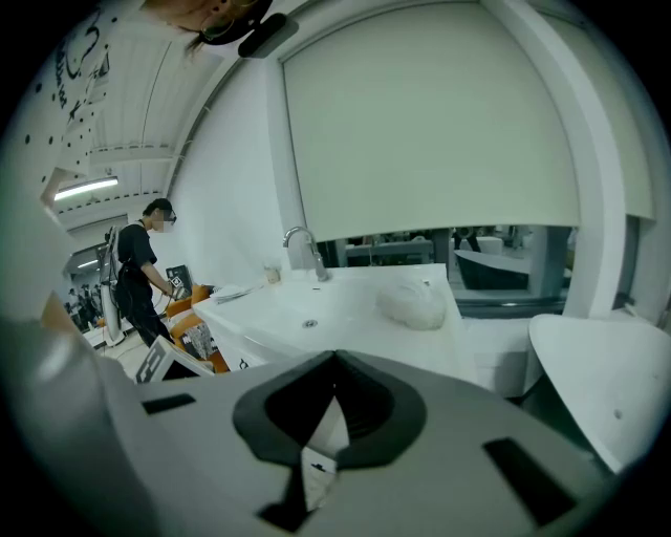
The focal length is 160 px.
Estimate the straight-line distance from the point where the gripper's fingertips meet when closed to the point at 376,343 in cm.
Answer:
21.4

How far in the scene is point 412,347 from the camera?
9.42 inches

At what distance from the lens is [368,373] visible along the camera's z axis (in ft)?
0.234

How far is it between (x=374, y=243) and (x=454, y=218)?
81.1cm

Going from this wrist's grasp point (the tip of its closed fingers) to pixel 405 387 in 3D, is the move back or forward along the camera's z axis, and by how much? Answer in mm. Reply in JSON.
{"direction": "back", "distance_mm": 49}

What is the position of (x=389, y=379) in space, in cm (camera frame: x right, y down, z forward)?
(2.6, 5.5, 6.5)

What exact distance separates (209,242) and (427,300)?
6.231 ft

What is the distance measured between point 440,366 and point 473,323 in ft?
2.608

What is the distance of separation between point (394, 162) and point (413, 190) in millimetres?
157

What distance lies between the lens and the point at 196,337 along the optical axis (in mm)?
774

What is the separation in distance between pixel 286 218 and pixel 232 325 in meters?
0.642

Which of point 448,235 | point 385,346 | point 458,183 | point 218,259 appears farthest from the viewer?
point 218,259

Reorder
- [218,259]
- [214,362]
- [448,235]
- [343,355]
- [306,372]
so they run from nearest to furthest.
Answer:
[306,372] < [343,355] < [448,235] < [214,362] < [218,259]

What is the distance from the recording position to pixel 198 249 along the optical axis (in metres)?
1.619

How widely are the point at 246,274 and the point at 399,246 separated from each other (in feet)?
4.070

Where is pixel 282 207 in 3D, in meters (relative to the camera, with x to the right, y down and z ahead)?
(-0.298, -0.328, 0.813)

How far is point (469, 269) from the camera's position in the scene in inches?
43.19

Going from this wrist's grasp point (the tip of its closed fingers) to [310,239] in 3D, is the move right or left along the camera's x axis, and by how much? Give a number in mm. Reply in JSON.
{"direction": "left", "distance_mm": 104}

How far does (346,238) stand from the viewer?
865 millimetres

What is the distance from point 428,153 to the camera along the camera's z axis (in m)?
0.532

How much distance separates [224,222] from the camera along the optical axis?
1.108 meters

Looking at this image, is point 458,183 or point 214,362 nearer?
point 458,183

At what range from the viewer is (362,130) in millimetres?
626

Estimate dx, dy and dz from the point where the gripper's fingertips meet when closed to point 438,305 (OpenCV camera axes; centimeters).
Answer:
(21.4, 2.6, 17.7)

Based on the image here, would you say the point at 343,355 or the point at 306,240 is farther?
the point at 306,240

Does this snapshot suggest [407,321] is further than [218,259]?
No

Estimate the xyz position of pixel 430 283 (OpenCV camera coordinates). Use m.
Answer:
(0.297, 0.054, 0.456)
